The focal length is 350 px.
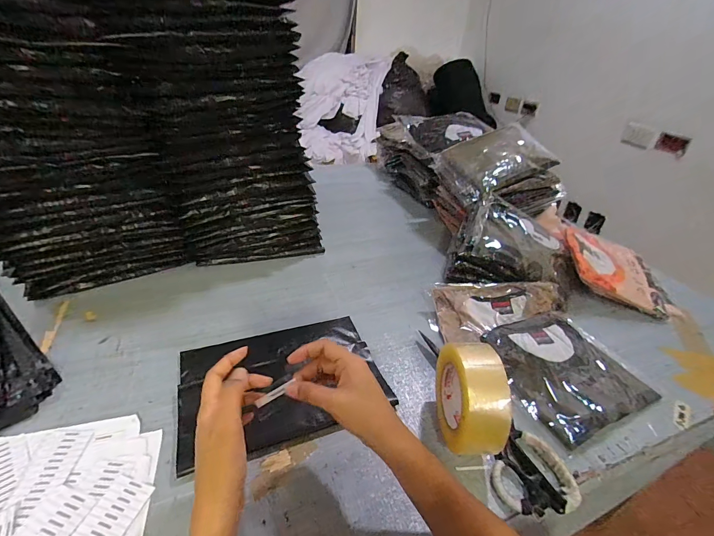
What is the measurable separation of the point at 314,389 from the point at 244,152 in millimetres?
481

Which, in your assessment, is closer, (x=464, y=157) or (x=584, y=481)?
(x=584, y=481)

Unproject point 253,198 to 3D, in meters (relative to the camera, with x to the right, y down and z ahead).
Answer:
(-0.205, -0.139, 0.705)

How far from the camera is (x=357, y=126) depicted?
7.089ft

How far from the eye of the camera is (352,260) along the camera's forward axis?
822mm

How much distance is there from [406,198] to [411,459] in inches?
37.20

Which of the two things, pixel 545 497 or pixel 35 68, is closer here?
pixel 545 497

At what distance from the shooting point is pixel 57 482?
392mm

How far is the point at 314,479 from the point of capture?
41.1cm

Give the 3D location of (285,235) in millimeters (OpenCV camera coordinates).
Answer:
(-158, -72, 784)

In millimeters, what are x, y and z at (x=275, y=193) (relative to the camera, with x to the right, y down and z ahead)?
(-163, -150, 714)

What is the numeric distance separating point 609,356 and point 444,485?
44.5 centimetres

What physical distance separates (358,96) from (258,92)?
1.714 meters

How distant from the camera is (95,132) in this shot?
0.538 m

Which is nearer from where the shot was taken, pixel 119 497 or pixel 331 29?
pixel 119 497

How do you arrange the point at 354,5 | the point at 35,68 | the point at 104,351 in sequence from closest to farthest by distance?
the point at 35,68 → the point at 104,351 → the point at 354,5

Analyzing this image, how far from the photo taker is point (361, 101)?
214.5 cm

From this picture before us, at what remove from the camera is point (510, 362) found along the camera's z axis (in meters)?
0.547

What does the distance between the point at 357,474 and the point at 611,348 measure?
50.6 centimetres

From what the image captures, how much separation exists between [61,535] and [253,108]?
0.612 m

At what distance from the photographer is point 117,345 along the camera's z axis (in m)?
0.557

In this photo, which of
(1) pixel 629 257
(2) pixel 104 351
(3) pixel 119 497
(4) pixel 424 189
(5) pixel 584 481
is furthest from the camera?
(4) pixel 424 189

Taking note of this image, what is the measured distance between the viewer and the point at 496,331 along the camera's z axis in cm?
59.0
